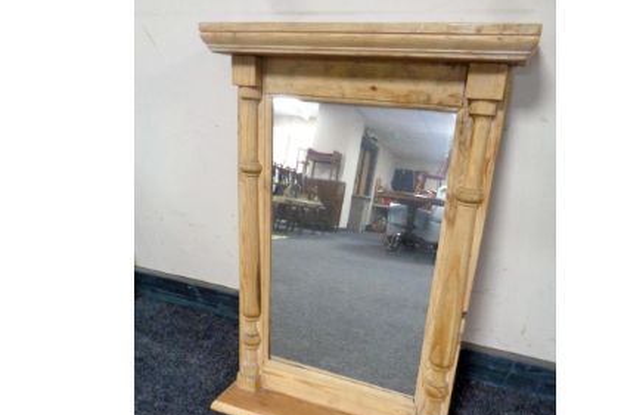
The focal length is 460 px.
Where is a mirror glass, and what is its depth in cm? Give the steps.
Position in the image: (356, 235)
Opposite edges: (350, 377), (359, 108)
Apparent size = √((359 - 350)² + (377 - 108)²) = 269 px
Real size ≈ 49.0 cm
Depth = focal length · real size / apparent size = 460 · 49.0 / 269 = 83.8 cm
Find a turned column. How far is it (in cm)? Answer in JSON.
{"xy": [456, 247], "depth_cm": 73.8}
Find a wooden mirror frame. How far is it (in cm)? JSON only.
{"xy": [399, 84], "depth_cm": 73.0}
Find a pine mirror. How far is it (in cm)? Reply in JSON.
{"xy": [363, 223], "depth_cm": 83.0}
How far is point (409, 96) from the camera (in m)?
0.730
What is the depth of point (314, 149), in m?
0.819
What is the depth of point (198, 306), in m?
1.287
